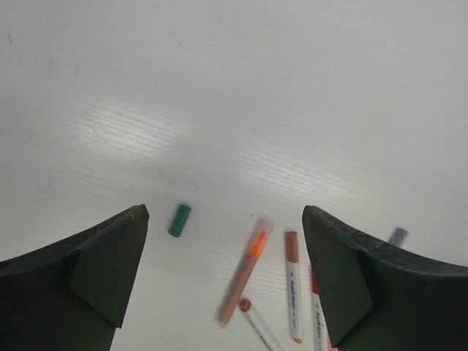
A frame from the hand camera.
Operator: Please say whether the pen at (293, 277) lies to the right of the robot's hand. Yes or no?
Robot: Yes.
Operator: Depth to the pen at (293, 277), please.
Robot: The z-distance from the camera to the pen at (293, 277) is 0.301 metres.
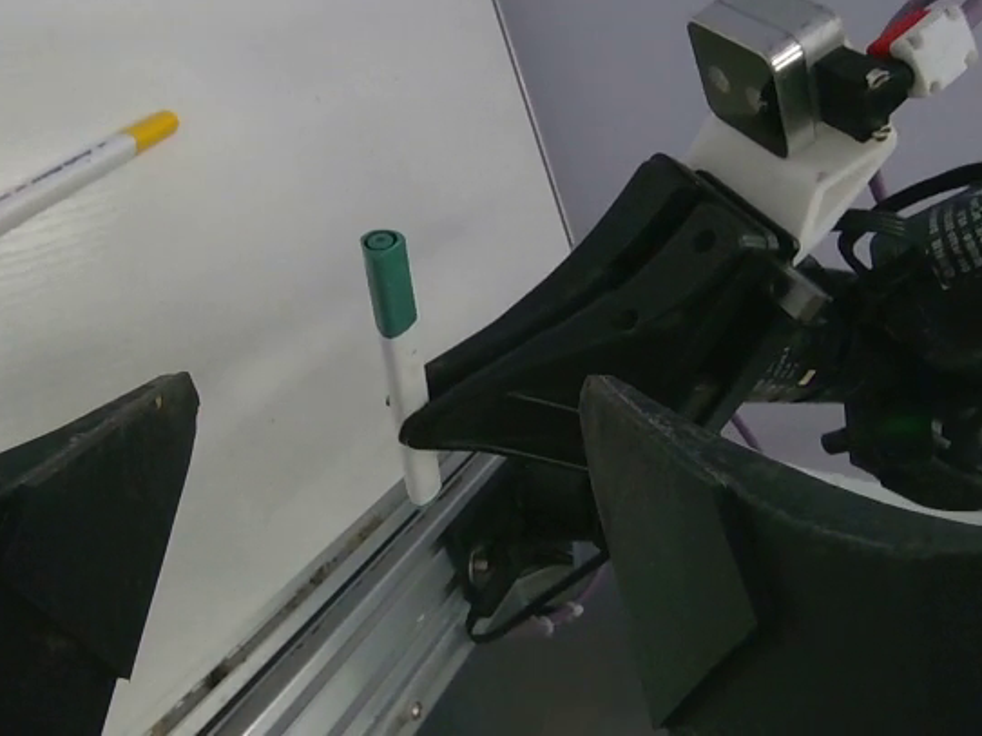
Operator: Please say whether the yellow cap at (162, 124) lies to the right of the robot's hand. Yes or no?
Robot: No.
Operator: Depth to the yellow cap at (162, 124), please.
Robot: The z-distance from the camera to the yellow cap at (162, 124) is 0.338 metres.
